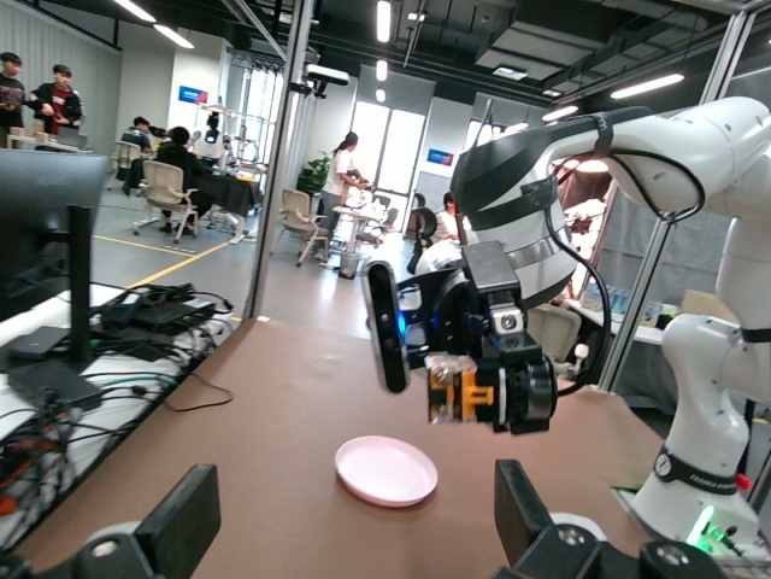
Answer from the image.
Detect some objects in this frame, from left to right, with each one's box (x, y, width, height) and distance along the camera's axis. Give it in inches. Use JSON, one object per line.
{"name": "black computer monitor", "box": [0, 150, 111, 211], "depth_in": 34.7}
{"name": "pink plate", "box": [335, 435, 104, 72], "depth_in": 32.5}

